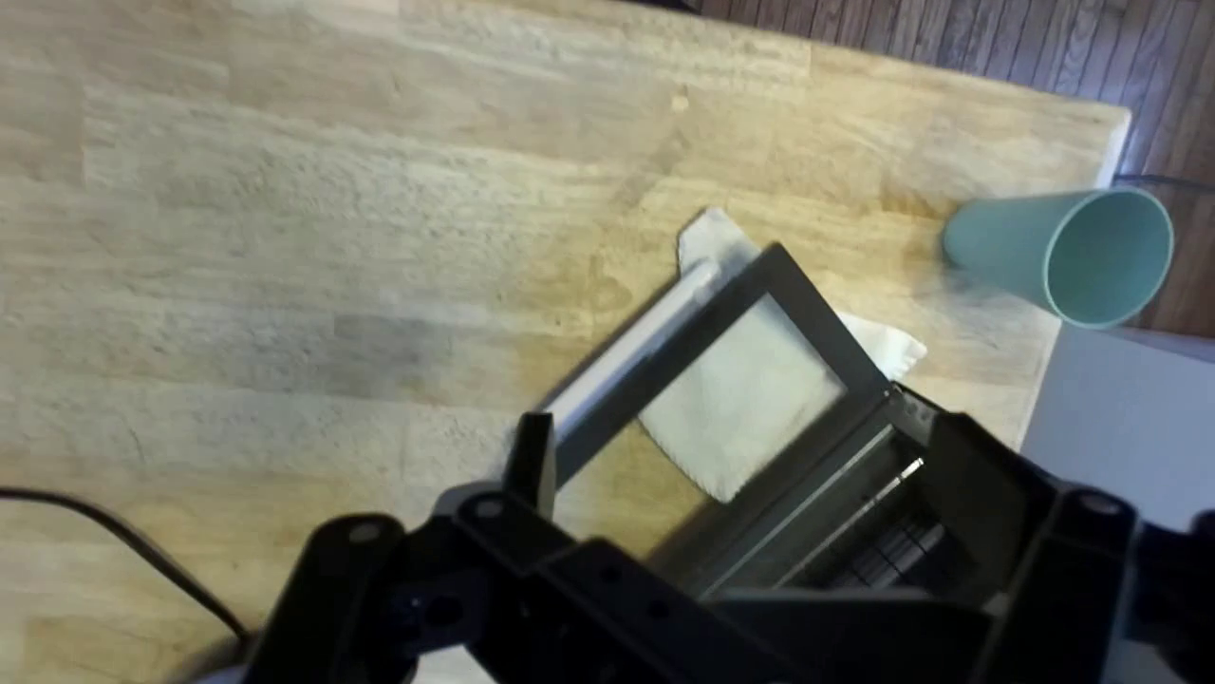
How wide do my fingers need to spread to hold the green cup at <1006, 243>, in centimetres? I'd estimate 8.5 cm.
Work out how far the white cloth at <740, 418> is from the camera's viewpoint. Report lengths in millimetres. I'd say 541 mm.
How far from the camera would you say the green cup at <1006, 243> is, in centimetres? Maybe 47.4 cm.
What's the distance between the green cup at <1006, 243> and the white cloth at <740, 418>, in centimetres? I'd say 22.1 cm.
